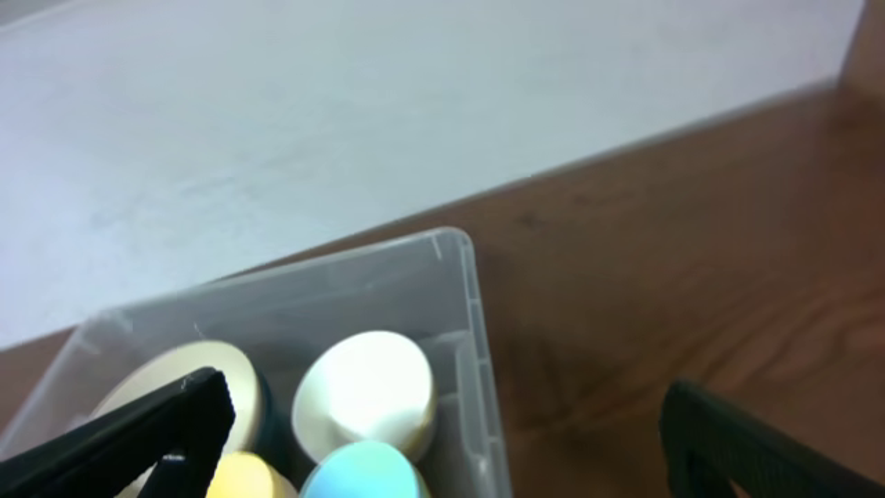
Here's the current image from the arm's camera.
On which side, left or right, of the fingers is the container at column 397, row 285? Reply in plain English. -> For the container, it's left.
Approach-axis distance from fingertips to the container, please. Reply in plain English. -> Around 0.300 meters forward.
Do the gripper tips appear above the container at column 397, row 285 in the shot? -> No.
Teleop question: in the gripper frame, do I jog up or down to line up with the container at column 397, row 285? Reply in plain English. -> The gripper should go down.
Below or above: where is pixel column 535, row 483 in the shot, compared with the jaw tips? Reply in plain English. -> In the shot, pixel column 535, row 483 is below the jaw tips.
